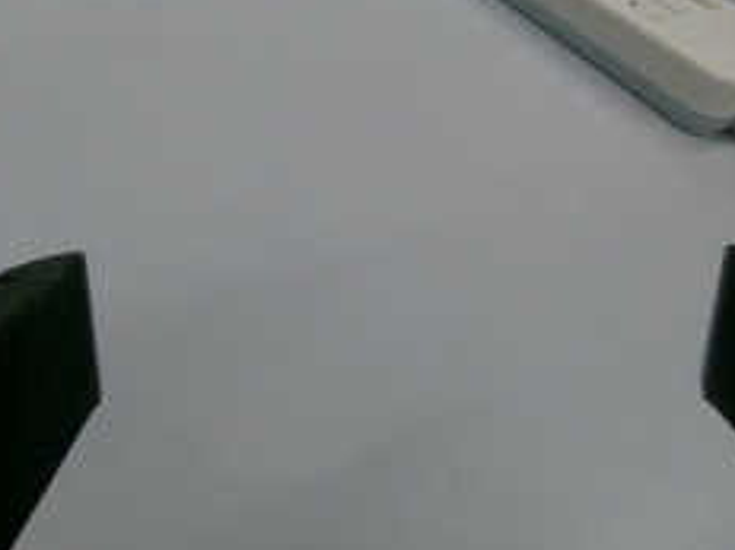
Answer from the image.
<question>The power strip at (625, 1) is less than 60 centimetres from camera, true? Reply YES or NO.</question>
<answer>YES</answer>
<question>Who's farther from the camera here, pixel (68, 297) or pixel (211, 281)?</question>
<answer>Pixel (211, 281), by depth.</answer>
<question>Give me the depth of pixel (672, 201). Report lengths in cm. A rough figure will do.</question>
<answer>I'd estimate 26 centimetres.</answer>
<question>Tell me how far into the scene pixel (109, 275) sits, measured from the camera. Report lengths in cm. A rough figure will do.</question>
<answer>20 centimetres or so.</answer>
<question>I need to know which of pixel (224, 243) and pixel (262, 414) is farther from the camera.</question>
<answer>Pixel (224, 243), I'd say.</answer>
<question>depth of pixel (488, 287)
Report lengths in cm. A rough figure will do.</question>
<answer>That's 22 centimetres.</answer>
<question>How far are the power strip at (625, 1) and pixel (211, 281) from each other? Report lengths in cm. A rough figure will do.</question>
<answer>Around 24 centimetres.</answer>
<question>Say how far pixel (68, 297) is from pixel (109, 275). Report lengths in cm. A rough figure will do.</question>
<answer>Estimated: 12 centimetres.</answer>
